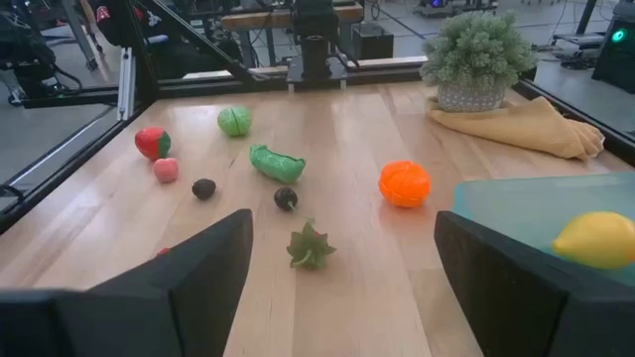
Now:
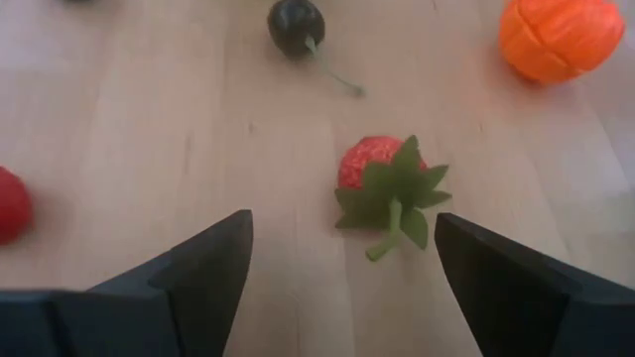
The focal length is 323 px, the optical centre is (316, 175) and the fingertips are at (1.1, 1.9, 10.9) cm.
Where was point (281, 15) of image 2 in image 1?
[278, 194]
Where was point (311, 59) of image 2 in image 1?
[292, 210]
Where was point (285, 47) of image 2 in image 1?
[281, 206]
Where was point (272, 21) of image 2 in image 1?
[275, 197]
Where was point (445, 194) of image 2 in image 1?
[333, 248]
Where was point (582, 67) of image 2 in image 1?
[411, 197]
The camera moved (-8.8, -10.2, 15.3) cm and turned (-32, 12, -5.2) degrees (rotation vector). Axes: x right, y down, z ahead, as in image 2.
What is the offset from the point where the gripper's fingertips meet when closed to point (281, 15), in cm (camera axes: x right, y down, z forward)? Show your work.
Match in image 1: (278, 194)
Lens distortion: small
With the camera's turn undone = (278, 194) rotated by (32, -12, 5.2) degrees = (201, -15)
Shift in x = 201 − 281 = -80 px
Pixels from centre = 201 − 316 = -115 px
Depth = (focal length × move right − pixels from centre × move ahead) ÷ shift = (323 × (-8.8) − (-115) × 15.3) ÷ (-80) = (-2842.4 − (-1759.5)) ÷ (-80) = -1082.9 ÷ (-80) = 13.5 cm
Right of the camera = (x − centre x) × depth ÷ focal length = (281 − 316) × 13.5 ÷ 323 = -1.5 cm
Down from the camera = (y − centre y) × depth ÷ focal length = (15 − 175) × 13.5 ÷ 323 = -6.7 cm
From the fingertips = (right, down, depth) − fingertips = (-1.5, -6.7, 13.5) − (1.1, 1.9, 10.9) = (-2.6, -8.6, 2.6) cm
Between the fingers? no
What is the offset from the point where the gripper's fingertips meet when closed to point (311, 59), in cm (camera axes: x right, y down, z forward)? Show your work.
Match in image 1: (292, 210)
Lens distortion: small
With the camera's turn undone = (292, 210) rotated by (32, -12, 5.2) degrees = (219, 9)
Shift in x = 219 − 311 = -92 px
Pixels from centre = 219 − 316 = -97 px
Depth = (focal length × move right − pixels from centre × move ahead) ÷ shift = (323 × (-8.8) − (-97) × 15.3) ÷ (-92) = (-2842.4 − (-1484.1)) ÷ (-92) = -1358.3 ÷ (-92) = 14.8 cm
Right of the camera = (x − centre x) × depth ÷ focal length = (311 − 316) × 14.8 ÷ 323 = -0.2 cm
Down from the camera = (y − centre y) × depth ÷ focal length = (59 − 175) × 14.8 ÷ 323 = -5.3 cm
From the fingertips = (right, down, depth) − fingertips = (-0.2, -5.3, 14.8) − (1.1, 1.9, 10.9) = (-1.3, -7.2, 3.9) cm
Between the fingers? no
